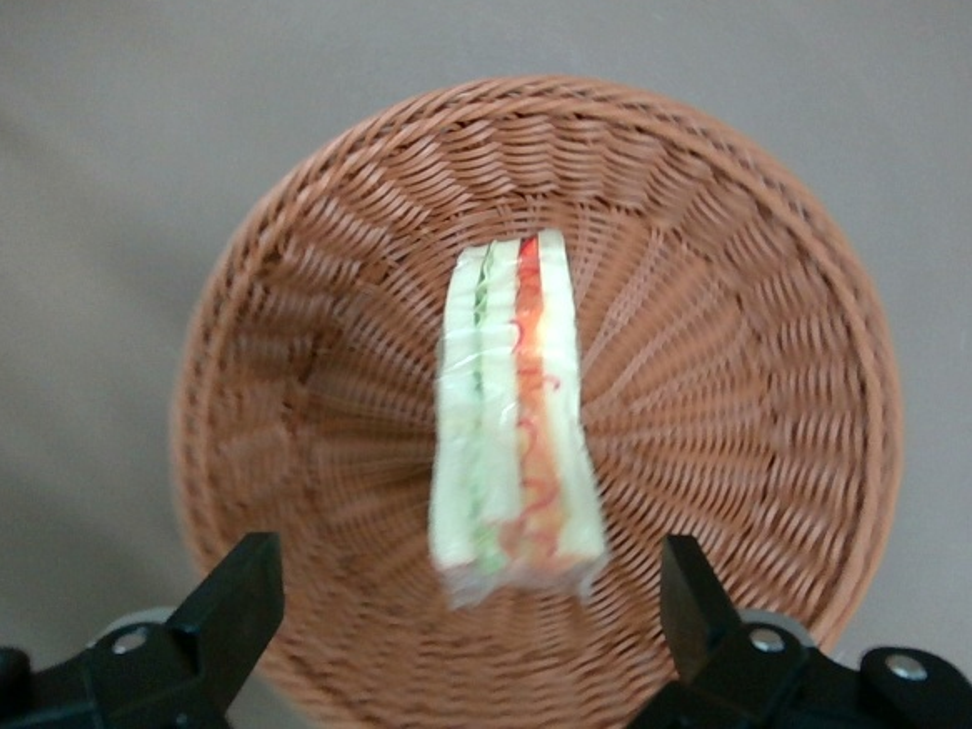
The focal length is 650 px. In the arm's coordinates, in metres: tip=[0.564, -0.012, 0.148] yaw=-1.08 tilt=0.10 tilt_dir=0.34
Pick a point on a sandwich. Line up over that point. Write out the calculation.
Sandwich: pixel (512, 421)
Where the gripper would land: (481, 513)
Error right in the image ~ 0.009 m
Error up in the image ~ 0.023 m
Image right, in the arm's axes = (cos(yaw), sin(yaw)) = (cos(-1.08), sin(-1.08)) = (0.471, -0.882)
Image up, in the arm's axes = (-sin(yaw), cos(yaw)) = (0.882, 0.471)
Move = error right * image right + error up * image up = 0.009 * (0.471, -0.882) + 0.023 * (0.882, 0.471) = (0.025, 0.003) m
New position = tip + move = (0.564, -0.012) + (0.025, 0.003) = (0.589, -0.009) m
Length of the move = sqrt(0.025**2 + 0.003**2) = 0.025 m
Lined up before the move (within 0.02 m)? 0.025 >= 0.02, so no
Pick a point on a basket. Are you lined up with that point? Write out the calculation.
Basket: pixel (737, 347)
Where the gripper would land: (481, 513)
Error right in the image ~ 0.113 m
Error up in the image ~ 0.037 m
Image right, in the arm's axes = (cos(yaw), sin(yaw)) = (cos(-1.08), sin(-1.08)) = (0.471, -0.882)
Image up, in the arm's axes = (-sin(yaw), cos(yaw)) = (0.882, 0.471)
Move = error right * image right + error up * image up = 0.113 * (0.471, -0.882) + 0.037 * (0.882, 0.471) = (0.086, -0.082) m
New position = tip + move = (0.564, -0.012) + (0.086, -0.082) = (0.650, -0.094) m
Length of the move = sqrt(0.086**2 + (-0.082)**2) = 0.119 m
Lined up (within 0.02 m)? 0.119 >= 0.02, so no
